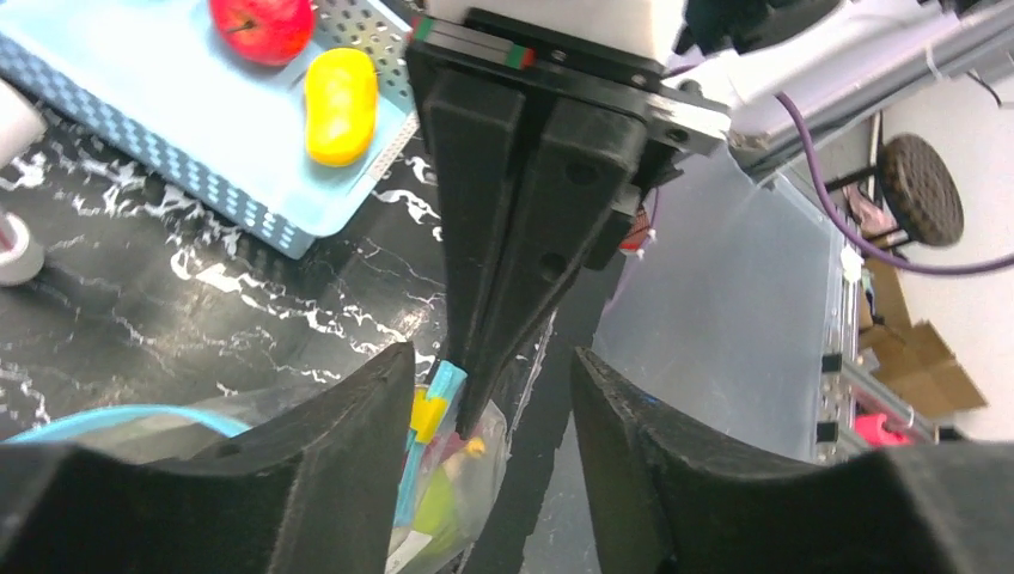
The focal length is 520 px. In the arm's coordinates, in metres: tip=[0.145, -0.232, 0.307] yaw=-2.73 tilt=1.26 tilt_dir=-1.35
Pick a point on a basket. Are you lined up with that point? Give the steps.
Basket: pixel (128, 62)
Spot straight below the gripper: (460, 364)
Gap right in the image ≈ -0.160 m
Gap up in the image ≈ 0.265 m
Image right, in the arm's axes = (cos(yaw), sin(yaw)) = (cos(-2.73), sin(-2.73)) = (-0.916, -0.400)
Image up, in the arm's axes = (-sin(yaw), cos(yaw)) = (0.400, -0.916)
Move = gap right * image right + gap up * image up = -0.160 * (-0.916, -0.400) + 0.265 * (0.400, -0.916) = (0.253, -0.179) m
New position = tip + move = (0.145, -0.232) + (0.253, -0.179) = (0.398, -0.411) m
Distance to move = sqrt(0.253^2 + (-0.179)^2) = 0.310 m
Lined up (within 0.02 m)? 0.310 >= 0.02, so no
